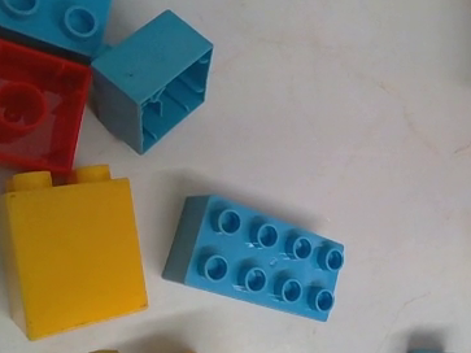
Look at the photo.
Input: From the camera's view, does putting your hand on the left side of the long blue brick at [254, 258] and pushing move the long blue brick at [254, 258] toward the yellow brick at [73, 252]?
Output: No.
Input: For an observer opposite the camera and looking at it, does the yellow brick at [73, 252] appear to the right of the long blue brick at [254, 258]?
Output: Yes.
